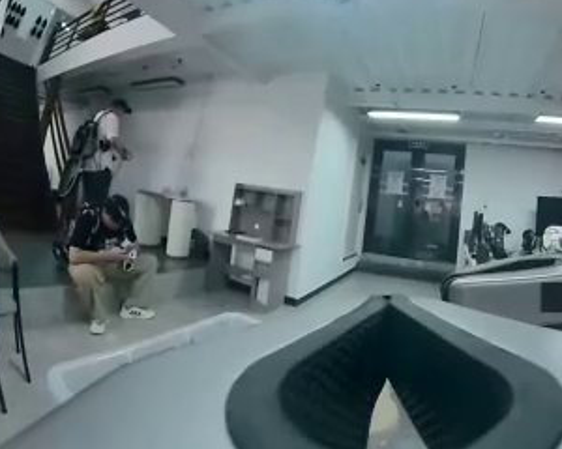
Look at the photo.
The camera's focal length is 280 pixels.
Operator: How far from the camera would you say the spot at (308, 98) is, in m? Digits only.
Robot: 3.24
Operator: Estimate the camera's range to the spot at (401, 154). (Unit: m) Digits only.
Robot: 4.87
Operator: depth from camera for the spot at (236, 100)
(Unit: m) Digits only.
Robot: 3.78
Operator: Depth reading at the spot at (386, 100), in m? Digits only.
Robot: 3.40
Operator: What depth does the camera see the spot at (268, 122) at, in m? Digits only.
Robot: 3.52
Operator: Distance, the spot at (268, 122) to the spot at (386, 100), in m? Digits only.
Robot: 1.64
